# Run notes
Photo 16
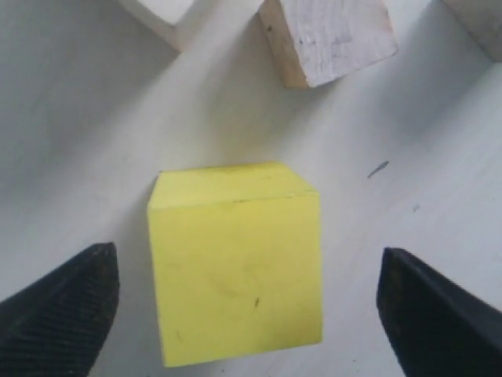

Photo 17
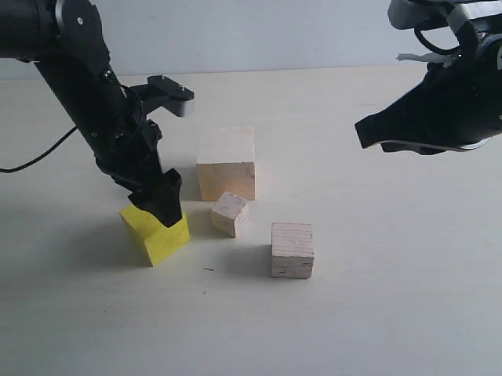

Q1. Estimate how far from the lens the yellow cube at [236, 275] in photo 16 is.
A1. 13.2 cm.

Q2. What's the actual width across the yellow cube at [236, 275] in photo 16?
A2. 5.7 cm.

